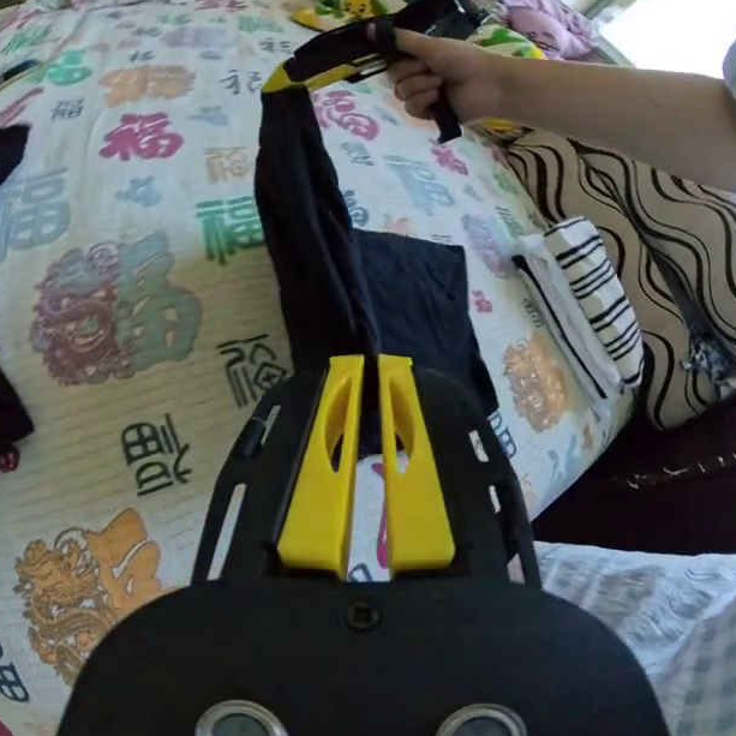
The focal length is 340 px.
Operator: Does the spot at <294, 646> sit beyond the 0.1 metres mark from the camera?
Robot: nope
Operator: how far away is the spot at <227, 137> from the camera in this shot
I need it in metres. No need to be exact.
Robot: 0.43 metres
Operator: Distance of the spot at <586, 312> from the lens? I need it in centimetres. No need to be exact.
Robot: 60 centimetres
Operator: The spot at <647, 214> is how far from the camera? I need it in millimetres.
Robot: 698 millimetres
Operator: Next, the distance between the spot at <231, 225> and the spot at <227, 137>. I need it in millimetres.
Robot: 192 millimetres
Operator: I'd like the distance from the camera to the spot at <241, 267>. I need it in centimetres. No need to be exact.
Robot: 37 centimetres
